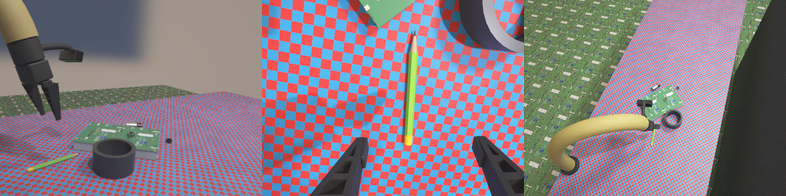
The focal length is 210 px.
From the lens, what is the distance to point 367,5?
0.587 ft

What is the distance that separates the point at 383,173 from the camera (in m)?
0.253

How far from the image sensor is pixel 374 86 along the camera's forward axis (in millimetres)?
223

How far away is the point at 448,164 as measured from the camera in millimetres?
256

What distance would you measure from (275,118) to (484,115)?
225 mm

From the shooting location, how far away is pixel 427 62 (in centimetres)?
22.0

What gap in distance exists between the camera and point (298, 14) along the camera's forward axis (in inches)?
7.83

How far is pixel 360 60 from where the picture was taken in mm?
215

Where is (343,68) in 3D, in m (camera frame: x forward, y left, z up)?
(0.215, 0.050, 0.030)

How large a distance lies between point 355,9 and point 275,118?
13.8 centimetres

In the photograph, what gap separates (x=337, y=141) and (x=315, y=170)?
0.044 meters

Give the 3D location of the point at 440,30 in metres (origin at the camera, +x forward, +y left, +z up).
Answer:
(0.212, -0.047, 0.067)

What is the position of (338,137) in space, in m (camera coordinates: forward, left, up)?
(0.236, 0.060, -0.043)

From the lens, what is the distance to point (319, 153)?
0.240 meters

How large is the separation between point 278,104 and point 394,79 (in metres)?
0.121

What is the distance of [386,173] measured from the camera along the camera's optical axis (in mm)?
253

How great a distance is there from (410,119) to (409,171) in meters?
0.070
